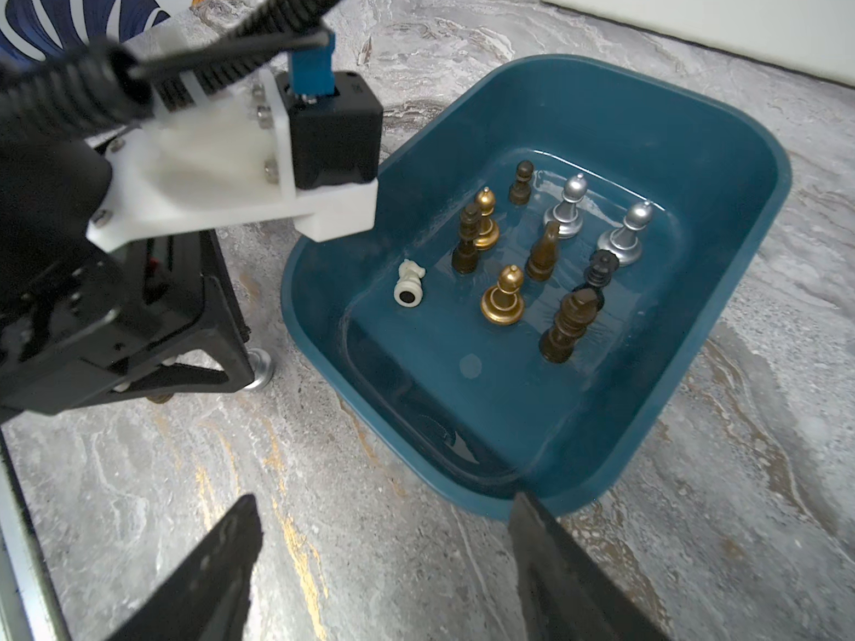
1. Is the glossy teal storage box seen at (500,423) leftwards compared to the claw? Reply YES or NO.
NO
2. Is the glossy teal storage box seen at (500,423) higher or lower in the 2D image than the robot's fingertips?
higher
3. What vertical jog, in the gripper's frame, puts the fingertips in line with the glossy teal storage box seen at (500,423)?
down: 52 mm
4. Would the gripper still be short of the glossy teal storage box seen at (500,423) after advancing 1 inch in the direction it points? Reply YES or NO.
YES
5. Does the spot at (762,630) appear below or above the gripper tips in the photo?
below
